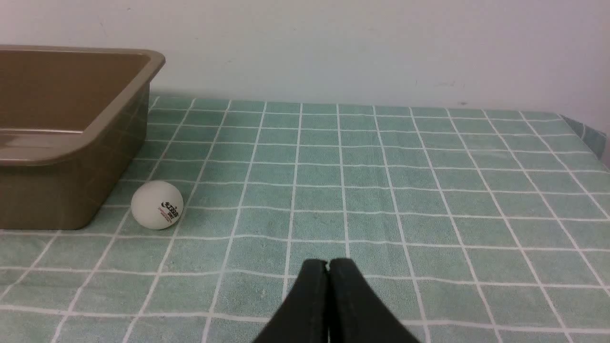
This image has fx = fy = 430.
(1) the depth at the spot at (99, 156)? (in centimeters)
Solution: 34
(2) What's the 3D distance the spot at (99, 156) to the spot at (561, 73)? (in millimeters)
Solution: 513
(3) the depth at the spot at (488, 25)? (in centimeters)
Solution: 49
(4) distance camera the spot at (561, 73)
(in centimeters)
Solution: 52
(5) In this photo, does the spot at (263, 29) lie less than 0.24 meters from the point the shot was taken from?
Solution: No.
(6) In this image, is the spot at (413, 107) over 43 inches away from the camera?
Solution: No.
